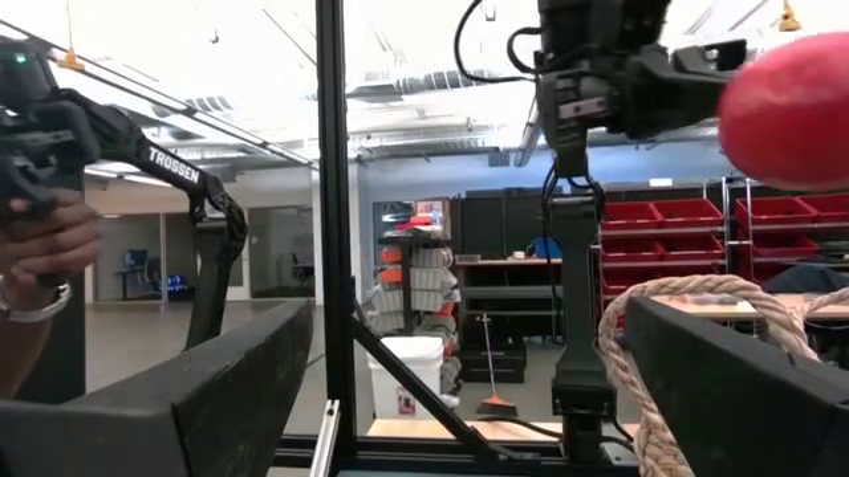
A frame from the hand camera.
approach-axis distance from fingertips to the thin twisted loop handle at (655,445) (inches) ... 5
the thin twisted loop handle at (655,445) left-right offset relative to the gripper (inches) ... right 6
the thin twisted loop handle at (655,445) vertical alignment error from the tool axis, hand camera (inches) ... down 7
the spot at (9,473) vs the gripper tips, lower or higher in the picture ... lower
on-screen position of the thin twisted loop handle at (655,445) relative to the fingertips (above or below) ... below
